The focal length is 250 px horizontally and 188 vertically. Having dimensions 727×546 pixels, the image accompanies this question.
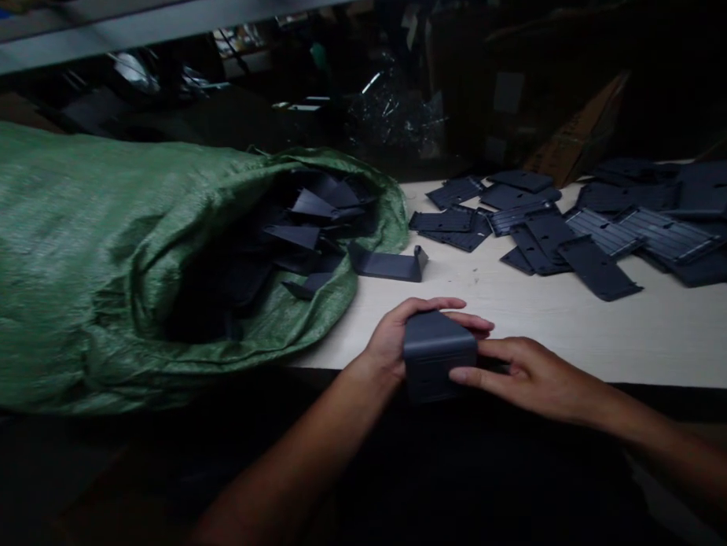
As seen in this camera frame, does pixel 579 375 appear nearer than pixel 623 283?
Yes

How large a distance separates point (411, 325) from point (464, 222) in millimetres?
374

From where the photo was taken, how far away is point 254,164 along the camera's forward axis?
0.460m

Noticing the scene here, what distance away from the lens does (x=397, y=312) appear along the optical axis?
10.78 inches

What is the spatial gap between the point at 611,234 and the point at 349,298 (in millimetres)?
495

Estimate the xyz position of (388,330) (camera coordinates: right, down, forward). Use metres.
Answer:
(0.028, 0.082, 0.267)

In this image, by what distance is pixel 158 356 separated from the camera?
0.320 metres

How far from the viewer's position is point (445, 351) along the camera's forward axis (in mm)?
241

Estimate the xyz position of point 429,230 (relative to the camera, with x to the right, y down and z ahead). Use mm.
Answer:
(146, -125, 534)

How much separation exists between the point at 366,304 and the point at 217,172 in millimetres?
381

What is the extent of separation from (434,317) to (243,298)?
35.5 centimetres

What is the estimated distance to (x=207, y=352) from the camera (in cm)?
34.3

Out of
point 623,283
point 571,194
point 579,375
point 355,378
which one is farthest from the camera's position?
point 571,194

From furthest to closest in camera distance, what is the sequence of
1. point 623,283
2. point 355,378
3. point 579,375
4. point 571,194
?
point 571,194 → point 623,283 → point 355,378 → point 579,375

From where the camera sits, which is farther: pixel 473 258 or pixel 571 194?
pixel 571 194

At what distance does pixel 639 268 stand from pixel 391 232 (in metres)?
0.466

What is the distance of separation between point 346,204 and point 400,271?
0.213 metres

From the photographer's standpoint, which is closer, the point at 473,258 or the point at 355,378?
the point at 355,378

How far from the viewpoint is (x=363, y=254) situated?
50.5 cm

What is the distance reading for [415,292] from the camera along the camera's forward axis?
1.526ft

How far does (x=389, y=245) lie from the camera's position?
0.544 meters

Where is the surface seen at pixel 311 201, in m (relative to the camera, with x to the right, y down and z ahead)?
(-0.099, -0.185, 0.508)

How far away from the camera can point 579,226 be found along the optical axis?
0.417 metres
